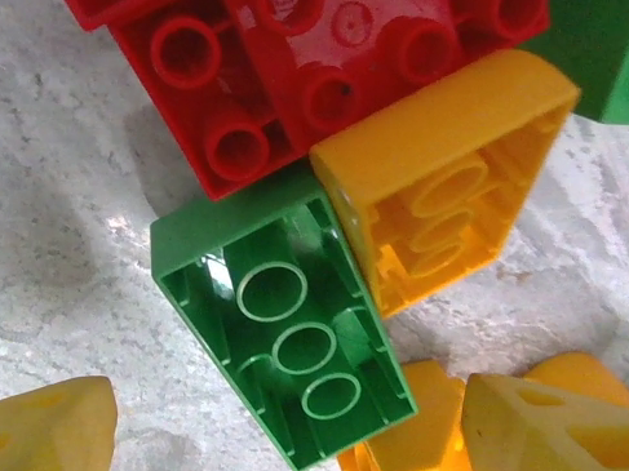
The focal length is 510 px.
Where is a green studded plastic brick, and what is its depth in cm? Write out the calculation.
Position in the image: (255, 267)
Opposite edges: (210, 353), (362, 283)
Apparent size = sqrt((362 - 210)^2 + (353 - 283)^2) = 167 px
Real size: about 3.1 cm
Distance = focal length * real size / apparent size = 510 * 3.1 / 167 = 9.5 cm
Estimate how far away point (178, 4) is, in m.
0.07
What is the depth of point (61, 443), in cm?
7.3
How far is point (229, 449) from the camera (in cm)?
13.9
